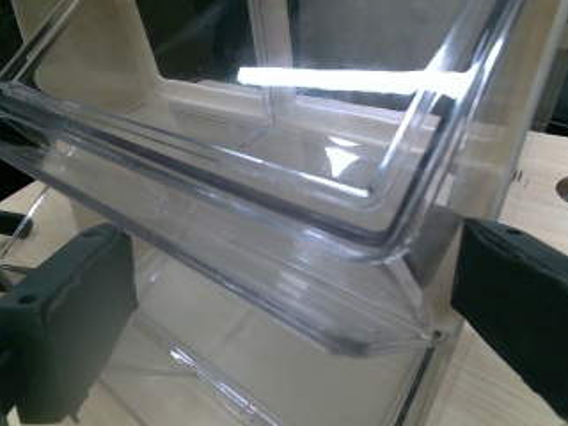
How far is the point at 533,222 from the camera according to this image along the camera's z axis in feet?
1.066

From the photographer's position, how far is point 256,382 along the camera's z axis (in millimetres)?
248

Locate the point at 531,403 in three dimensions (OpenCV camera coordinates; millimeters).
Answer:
(138, 107, 224)

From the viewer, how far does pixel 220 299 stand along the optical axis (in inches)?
11.86

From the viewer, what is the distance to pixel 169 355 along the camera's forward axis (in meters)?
0.271

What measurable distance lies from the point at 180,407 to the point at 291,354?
0.261 ft

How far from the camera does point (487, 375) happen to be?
0.238 m

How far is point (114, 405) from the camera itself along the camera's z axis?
0.249 metres

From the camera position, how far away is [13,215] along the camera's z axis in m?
0.380

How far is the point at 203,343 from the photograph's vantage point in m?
0.274

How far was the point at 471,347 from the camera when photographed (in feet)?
0.827

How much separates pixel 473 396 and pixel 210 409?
0.515ft

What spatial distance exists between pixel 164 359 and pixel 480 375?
0.673 ft

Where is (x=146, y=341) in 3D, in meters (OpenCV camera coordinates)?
(-0.103, 0.096, 0.282)

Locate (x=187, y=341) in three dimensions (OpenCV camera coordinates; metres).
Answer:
(-0.071, 0.094, 0.277)
